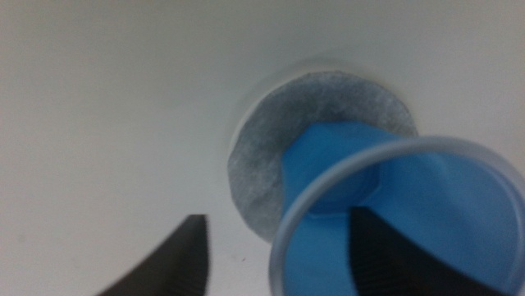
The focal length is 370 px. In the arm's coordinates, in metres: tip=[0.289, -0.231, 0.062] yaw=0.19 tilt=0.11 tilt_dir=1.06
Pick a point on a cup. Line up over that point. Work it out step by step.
Cup: pixel (410, 206)
Going straight down, the gripper lands at: (266, 183)
Offset right in the image: about 0.069 m
Offset up in the image: about -0.018 m
Image right, in the arm's axes = (cos(yaw), sin(yaw)) = (cos(0.19), sin(0.19)) = (0.982, 0.189)
Image up, in the arm's axes = (-sin(yaw), cos(yaw)) = (-0.189, 0.982)
Move = offset right * image right + offset up * image up = 0.069 * (0.982, 0.189) + (-0.018) * (-0.189, 0.982) = (0.071, -0.005) m
Goal = tip + move = (0.289, -0.231) + (0.071, -0.005) = (0.360, -0.236) m
Length of the move = sqrt(0.071^2 + (-0.005)^2) = 0.071 m
Lined up before the move (within 0.02 m)? 0.071 >= 0.02, so no
